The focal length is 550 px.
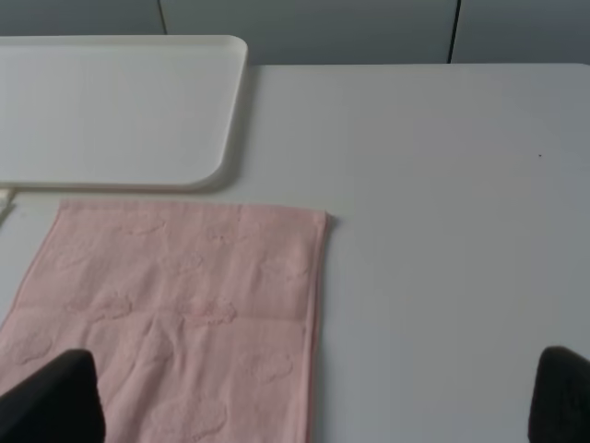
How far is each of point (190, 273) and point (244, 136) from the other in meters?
0.174

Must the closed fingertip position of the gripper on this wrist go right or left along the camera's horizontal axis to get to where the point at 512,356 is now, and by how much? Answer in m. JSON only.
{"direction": "right", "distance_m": 0.146}

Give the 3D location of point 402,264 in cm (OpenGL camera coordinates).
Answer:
(8.7, -3.1, -44.3)

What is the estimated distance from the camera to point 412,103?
0.574 metres

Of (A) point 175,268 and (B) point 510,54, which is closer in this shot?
(A) point 175,268

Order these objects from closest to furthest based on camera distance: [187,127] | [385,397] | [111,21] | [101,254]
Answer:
[385,397] < [101,254] < [187,127] < [111,21]

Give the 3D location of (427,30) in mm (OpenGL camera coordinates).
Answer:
(159, 231, -665)

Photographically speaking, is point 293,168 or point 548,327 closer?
point 548,327

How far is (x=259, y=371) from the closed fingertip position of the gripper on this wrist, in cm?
27.7

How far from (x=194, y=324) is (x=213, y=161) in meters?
0.182

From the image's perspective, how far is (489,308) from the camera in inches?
16.24

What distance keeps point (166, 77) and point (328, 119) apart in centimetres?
20.1

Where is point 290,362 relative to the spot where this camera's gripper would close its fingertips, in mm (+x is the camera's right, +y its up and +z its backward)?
(-6, -65, -269)

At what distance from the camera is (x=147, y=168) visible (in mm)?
537

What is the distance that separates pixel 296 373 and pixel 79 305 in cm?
17.8

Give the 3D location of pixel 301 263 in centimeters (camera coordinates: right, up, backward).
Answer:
(0.7, -3.0, -44.5)

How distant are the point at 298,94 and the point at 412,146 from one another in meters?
0.142

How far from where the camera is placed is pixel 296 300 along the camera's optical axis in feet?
1.386

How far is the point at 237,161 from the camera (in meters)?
0.534

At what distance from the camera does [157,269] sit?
45.0 cm

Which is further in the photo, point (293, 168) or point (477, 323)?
point (293, 168)

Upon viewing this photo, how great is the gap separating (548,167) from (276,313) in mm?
282

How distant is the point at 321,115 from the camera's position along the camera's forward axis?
1.873 feet

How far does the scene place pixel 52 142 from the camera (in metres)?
0.570

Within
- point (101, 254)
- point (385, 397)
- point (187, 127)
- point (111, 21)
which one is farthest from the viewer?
point (111, 21)

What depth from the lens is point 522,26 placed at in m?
0.652

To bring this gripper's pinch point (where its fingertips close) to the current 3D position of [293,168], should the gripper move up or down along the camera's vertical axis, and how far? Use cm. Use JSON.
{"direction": "up", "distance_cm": 8.5}
